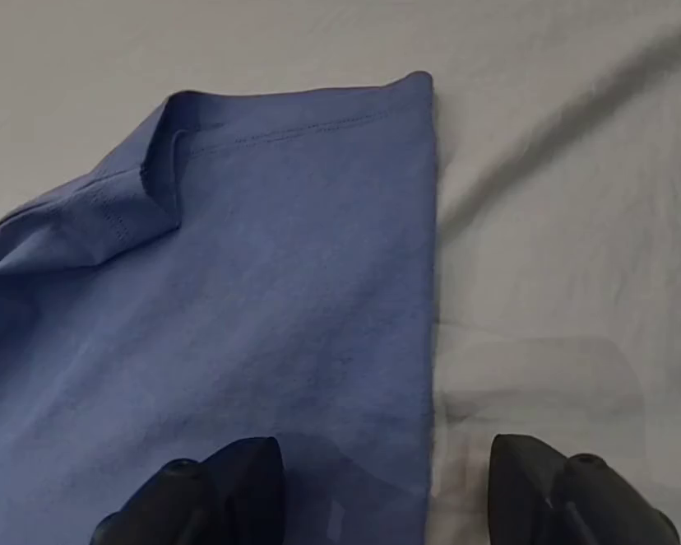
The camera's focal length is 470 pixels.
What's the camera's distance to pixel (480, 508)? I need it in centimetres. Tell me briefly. The camera is 9.7 centimetres from pixel (480, 508).
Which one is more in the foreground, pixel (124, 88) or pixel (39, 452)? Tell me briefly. Pixel (39, 452) is closer.
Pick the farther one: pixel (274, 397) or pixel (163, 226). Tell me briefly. The farther one is pixel (163, 226).
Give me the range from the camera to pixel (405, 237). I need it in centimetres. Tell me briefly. Around 13.2 centimetres.
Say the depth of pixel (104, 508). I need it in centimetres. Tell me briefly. Around 11.9 centimetres.
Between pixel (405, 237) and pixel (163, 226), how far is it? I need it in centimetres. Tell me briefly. It comes to 8.7 centimetres.
